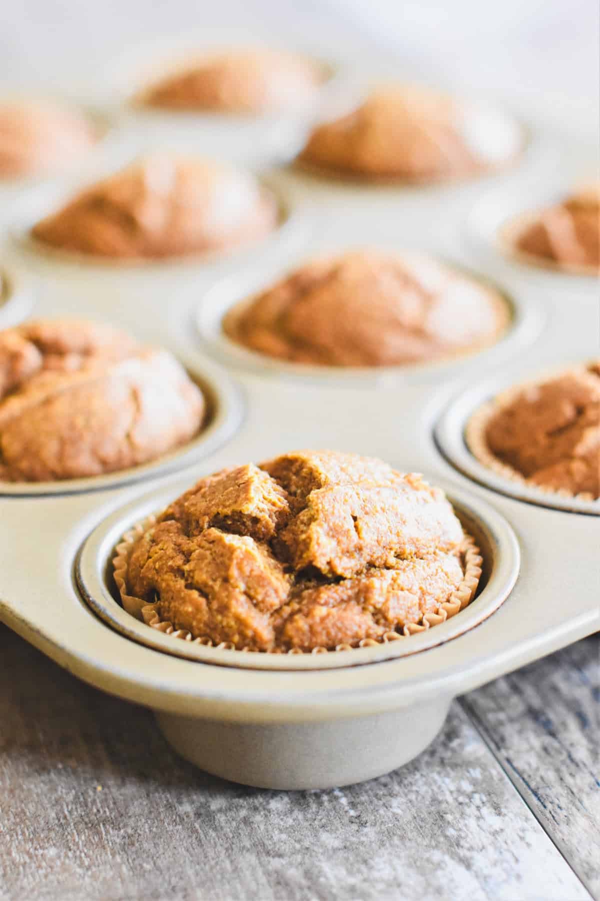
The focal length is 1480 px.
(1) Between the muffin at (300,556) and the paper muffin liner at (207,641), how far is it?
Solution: about 0.8 inches
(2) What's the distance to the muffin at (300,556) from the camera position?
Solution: about 9.9 inches
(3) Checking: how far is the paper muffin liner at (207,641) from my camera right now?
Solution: about 9.6 inches
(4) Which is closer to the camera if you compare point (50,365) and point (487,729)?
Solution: point (487,729)
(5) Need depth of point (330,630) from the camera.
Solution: about 9.6 inches
